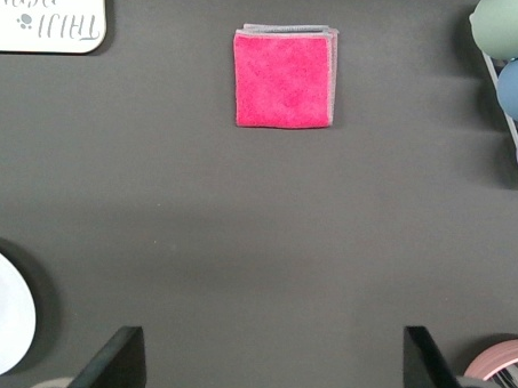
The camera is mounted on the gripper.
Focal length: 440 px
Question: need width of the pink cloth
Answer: 0.121 m

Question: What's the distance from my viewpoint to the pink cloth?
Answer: 0.540 m

